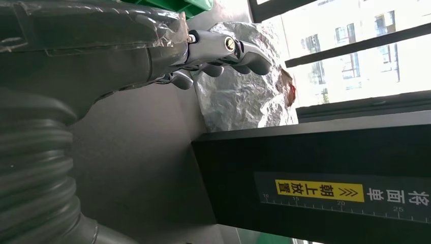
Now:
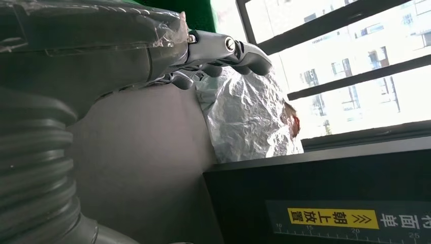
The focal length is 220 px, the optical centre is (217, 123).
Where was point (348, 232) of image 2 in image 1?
[334, 204]
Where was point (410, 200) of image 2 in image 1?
[400, 176]
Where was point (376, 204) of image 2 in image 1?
[365, 178]
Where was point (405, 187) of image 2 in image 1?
[397, 163]
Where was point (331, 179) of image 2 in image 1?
[321, 153]
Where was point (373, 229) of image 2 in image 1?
[358, 201]
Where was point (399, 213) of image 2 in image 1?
[387, 188]
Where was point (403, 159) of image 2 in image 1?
[399, 135]
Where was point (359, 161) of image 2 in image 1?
[352, 135]
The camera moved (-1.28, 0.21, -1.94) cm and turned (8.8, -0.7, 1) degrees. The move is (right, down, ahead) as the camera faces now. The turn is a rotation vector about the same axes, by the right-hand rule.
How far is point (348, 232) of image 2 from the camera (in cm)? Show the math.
Match in image 1: (334, 204)
Lens distortion: small
Without the rotation = (334, 204) rotated by (-8.8, 0.7, -1) degrees = (348, 243)
Parallax in y = 243 - 232 = 11 px
Pixels from centre = 243 - 123 = 120 px
Depth = (focal length * move down - pixels from centre * move ahead) / parallax = (220 * 0.21 - 120 * (-1.94)) / 11 = (46.2 - (-232.8)) / 11 = 279 / 11 = 25.4 cm
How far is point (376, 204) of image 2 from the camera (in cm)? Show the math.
Match in image 1: (365, 178)
Lens distortion: small
Without the rotation = (365, 178) rotated by (-8.8, 0.7, -1) degrees = (378, 213)
Parallax in y = 213 - 204 = 9 px, too small to triangulate
Estimated depth ~ 23.6 cm
